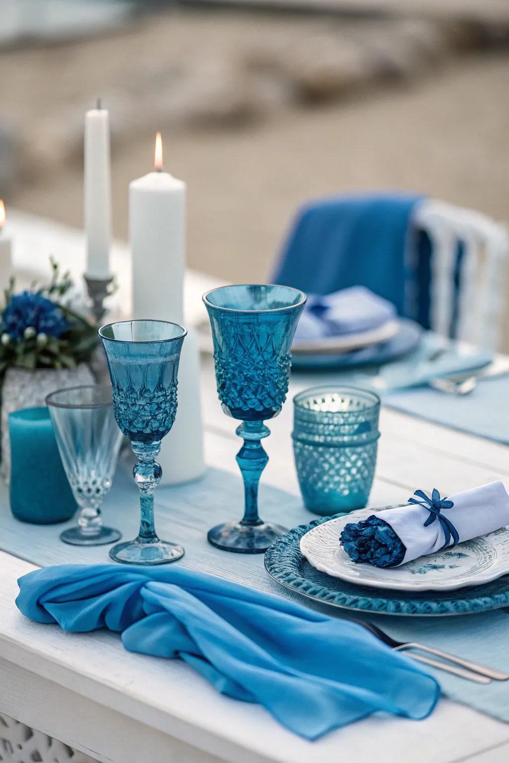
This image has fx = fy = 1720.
(1) What's the length of the vector from the turquoise pillar candle near 37,470 to the blue draped towel near 239,641, in metres? Round it.
Solution: Roughly 0.26 meters.
(2) Could you work out the distance between the tall blue wine glass near 251,388 and the point at 132,638, in metres? Round it.
Solution: ~0.19 meters
(3) Is the blue draped towel near 239,641 at less than 2 meters from the camera? (Y/N)
Solution: Y
(4) Taking depth into account, what's the distance between the point at 134,548 and the point at 487,518, in metres? Round it.
Solution: Close to 0.23 meters.
(5) Camera-to-tall blue wine glass near 251,388 range, in metres? Round it.
Solution: Somewhere near 1.11 meters.
